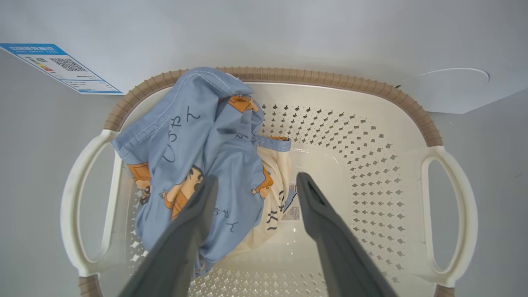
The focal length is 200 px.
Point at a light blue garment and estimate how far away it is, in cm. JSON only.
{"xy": [195, 140], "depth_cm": 14.4}
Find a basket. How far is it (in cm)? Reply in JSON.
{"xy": [361, 131], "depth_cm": 22.9}
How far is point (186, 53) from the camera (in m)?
0.18
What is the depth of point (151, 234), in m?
0.16
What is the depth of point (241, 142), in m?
0.16
